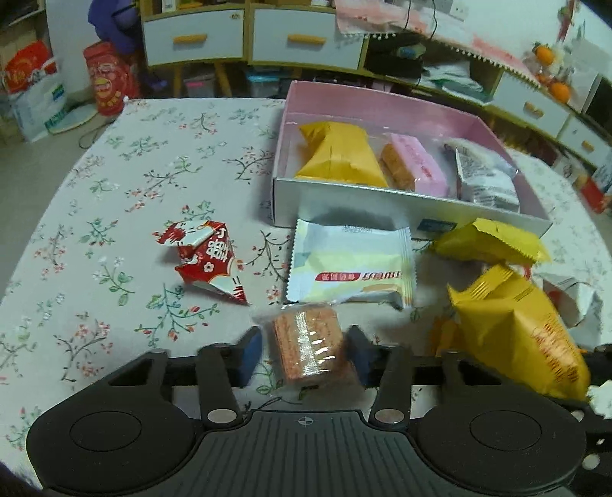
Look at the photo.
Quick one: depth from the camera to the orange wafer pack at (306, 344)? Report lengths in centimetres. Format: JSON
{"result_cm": 13.6}

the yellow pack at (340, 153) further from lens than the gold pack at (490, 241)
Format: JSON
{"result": true}

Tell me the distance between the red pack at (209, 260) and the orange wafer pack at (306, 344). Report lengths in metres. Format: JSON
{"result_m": 0.075}

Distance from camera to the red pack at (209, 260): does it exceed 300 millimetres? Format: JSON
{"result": false}

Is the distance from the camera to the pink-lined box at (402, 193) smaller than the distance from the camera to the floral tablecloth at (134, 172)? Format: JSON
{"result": true}

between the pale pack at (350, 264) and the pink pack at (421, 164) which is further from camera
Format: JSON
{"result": "pink pack"}

